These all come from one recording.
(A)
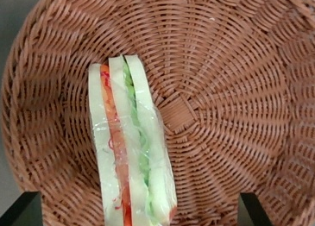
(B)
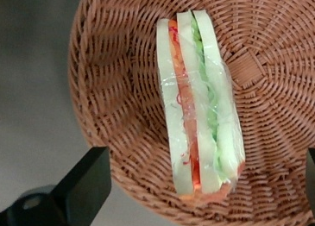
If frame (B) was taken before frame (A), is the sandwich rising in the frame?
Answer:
no
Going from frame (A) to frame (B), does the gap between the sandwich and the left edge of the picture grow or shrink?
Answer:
grow
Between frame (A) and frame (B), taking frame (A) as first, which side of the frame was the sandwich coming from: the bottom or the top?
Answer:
the bottom
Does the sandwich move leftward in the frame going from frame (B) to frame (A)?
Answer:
yes
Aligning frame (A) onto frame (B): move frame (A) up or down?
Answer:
up
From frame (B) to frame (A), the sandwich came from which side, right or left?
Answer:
right
